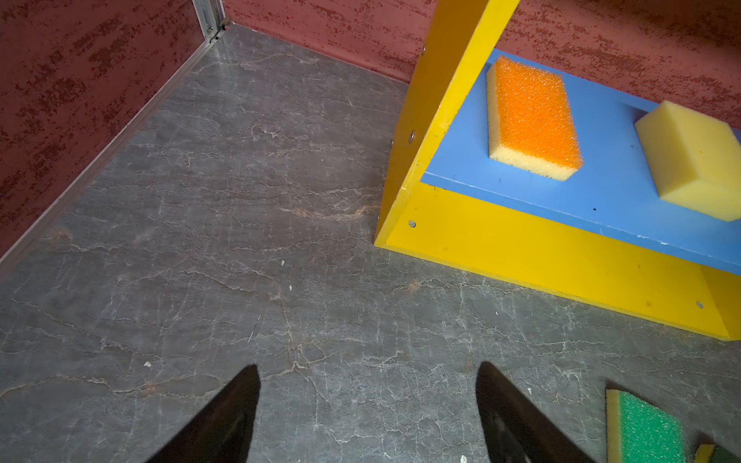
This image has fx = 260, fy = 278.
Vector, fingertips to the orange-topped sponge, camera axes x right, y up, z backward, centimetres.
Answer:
[13.5, 11.7, -11.7]
